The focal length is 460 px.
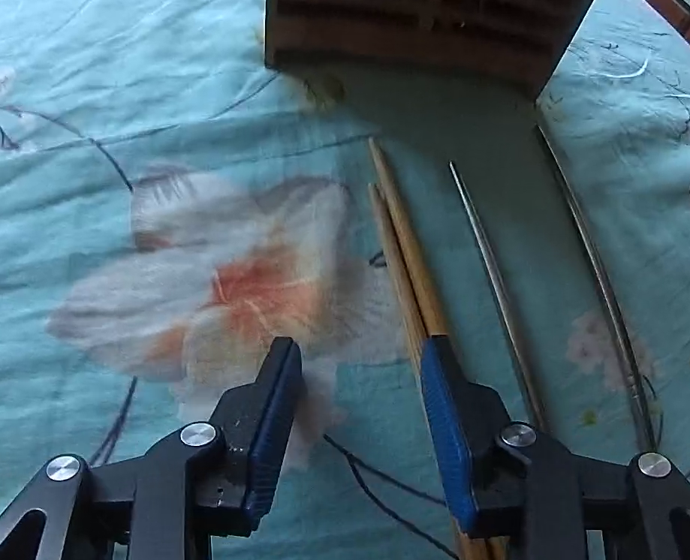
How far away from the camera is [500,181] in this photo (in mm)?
175

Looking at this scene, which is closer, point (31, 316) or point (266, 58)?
point (31, 316)

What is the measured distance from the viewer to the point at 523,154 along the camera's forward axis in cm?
18.6

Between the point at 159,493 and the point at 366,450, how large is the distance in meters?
0.07

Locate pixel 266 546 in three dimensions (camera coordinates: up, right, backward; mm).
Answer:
(-69, -20, -104)

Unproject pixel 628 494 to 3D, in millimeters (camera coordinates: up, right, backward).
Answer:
(-40, 50, -65)

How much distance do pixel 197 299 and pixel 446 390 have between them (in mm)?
77

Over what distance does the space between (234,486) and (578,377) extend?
117 mm

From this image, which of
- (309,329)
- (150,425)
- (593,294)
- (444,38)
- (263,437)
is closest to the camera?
(263,437)

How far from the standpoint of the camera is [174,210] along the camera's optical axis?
0.14 m

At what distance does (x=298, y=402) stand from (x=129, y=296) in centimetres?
5.9

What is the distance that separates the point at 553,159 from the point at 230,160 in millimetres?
137

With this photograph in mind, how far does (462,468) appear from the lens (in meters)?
0.08

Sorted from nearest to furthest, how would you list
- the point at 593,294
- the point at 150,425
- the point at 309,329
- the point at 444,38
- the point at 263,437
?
the point at 263,437 < the point at 150,425 < the point at 309,329 < the point at 593,294 < the point at 444,38

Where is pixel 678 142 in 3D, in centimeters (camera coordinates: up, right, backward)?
(7.8, 20.3, -21.9)

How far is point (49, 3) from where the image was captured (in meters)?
0.19

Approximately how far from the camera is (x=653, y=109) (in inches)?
9.04

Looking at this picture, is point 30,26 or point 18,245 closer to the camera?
point 18,245

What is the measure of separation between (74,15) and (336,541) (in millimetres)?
265

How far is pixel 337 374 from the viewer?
0.13 metres

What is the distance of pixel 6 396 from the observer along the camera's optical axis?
4.17 inches

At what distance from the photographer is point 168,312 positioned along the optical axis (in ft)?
0.42

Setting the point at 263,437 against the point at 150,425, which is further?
the point at 150,425
